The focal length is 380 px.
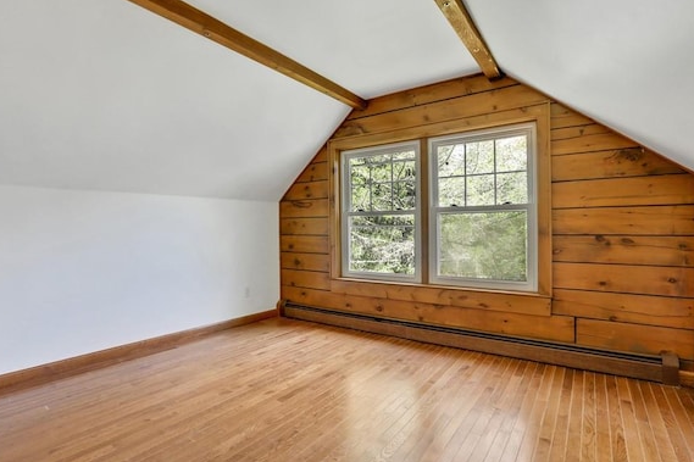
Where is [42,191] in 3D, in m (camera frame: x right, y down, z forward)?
(-2.31, -0.29, 2.81)

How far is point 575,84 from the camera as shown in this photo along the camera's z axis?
2.42m

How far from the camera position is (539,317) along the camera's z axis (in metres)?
3.17

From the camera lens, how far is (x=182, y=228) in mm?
3798

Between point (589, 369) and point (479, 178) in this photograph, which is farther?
point (479, 178)

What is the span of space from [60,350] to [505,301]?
362 centimetres

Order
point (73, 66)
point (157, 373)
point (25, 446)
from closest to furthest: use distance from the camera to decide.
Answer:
point (25, 446) < point (73, 66) < point (157, 373)

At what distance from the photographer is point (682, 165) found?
2600mm

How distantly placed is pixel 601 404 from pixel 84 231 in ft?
12.8

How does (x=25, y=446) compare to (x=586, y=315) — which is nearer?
(x=25, y=446)

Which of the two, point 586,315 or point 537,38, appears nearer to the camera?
point 537,38

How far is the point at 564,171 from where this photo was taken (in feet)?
10.1

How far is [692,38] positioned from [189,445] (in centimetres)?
267

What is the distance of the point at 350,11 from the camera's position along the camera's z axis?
2358mm

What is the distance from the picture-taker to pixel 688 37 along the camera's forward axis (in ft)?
4.36

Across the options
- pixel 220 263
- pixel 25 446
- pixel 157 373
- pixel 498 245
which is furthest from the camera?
pixel 220 263

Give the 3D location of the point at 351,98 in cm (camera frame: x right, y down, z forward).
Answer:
(4, -133, 386)

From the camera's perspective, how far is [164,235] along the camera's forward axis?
3.64m

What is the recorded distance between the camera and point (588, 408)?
228cm

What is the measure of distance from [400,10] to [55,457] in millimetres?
3065

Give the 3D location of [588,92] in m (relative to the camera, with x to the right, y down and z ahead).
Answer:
(1.48, -0.85, 2.41)

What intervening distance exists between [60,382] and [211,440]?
154 centimetres

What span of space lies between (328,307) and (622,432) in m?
2.90
